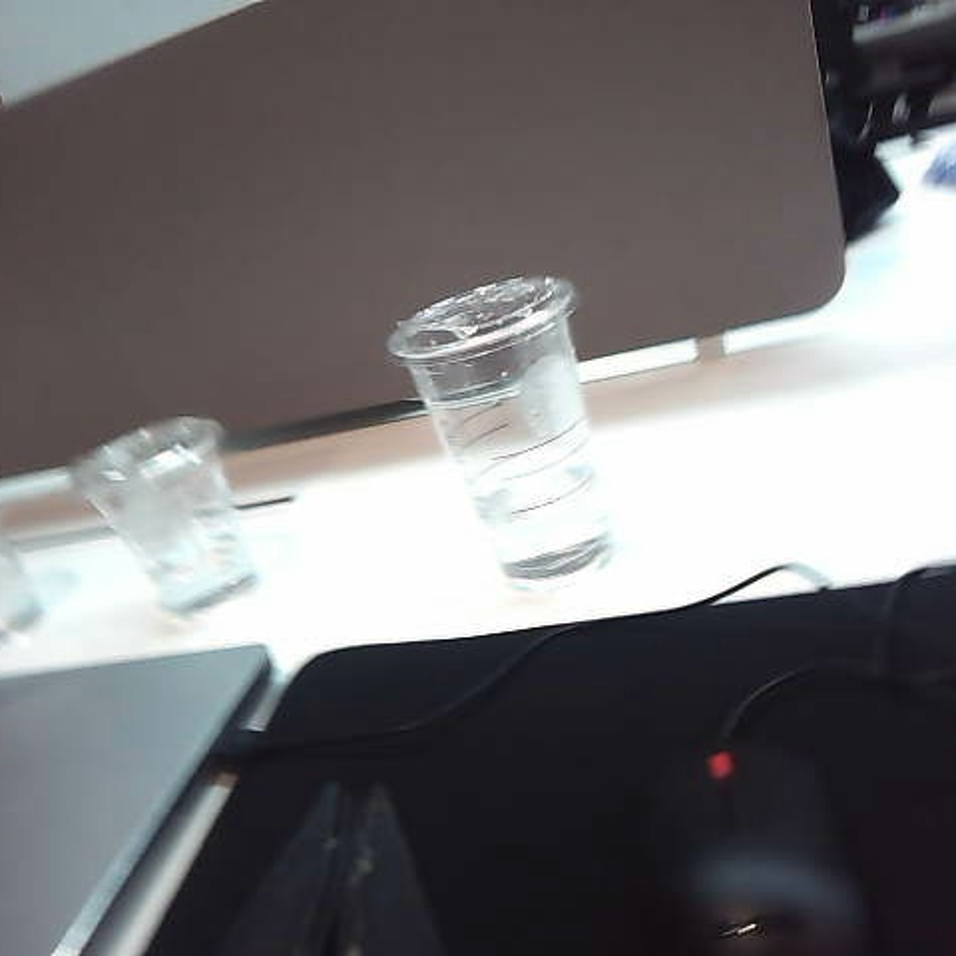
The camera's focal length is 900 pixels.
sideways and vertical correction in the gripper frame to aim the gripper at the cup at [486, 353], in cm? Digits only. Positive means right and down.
2.2, 8.7
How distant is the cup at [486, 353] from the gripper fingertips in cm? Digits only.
33.4
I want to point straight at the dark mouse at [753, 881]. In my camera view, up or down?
down
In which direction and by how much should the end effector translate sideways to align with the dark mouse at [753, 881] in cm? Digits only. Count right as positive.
9.1
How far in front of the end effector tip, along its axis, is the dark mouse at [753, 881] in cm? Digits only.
9.2
